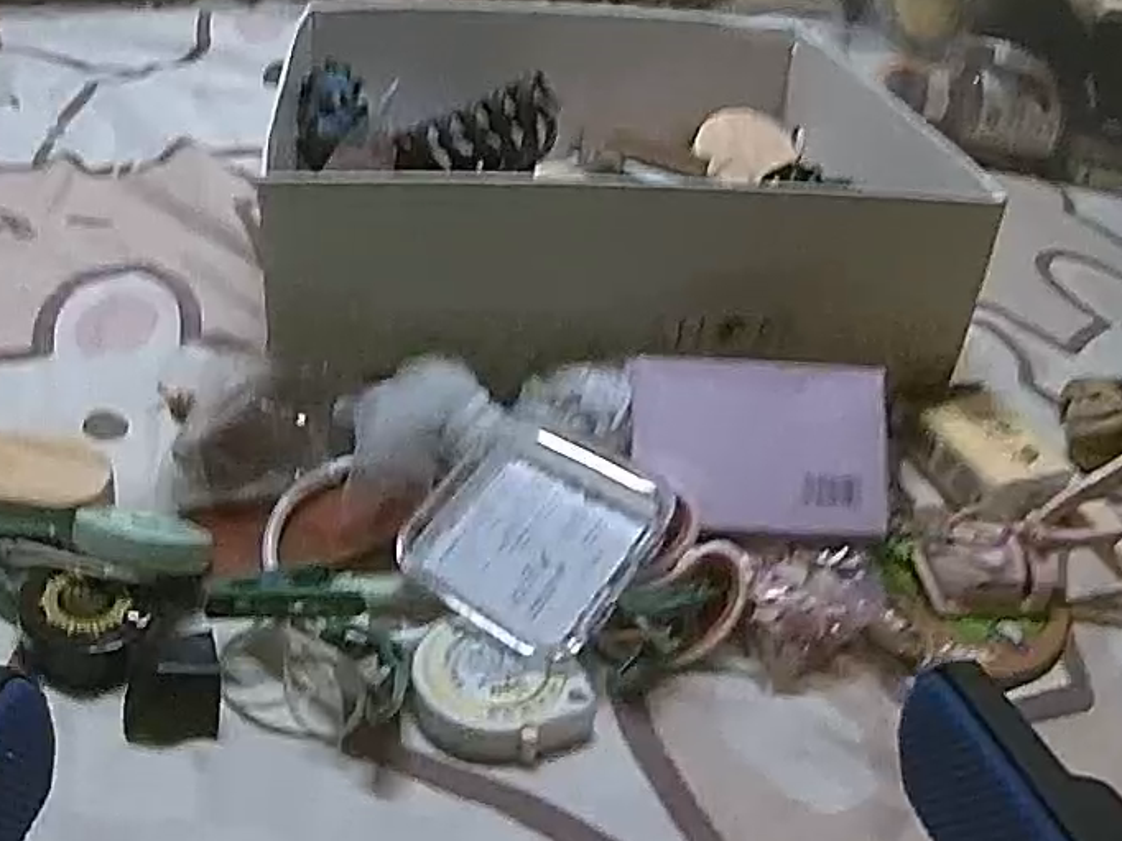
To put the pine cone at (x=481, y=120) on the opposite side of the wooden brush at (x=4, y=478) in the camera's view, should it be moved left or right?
Left.
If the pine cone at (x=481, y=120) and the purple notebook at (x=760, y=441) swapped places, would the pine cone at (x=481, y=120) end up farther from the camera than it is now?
No.
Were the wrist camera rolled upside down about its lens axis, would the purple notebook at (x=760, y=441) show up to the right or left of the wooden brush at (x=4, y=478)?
Left.
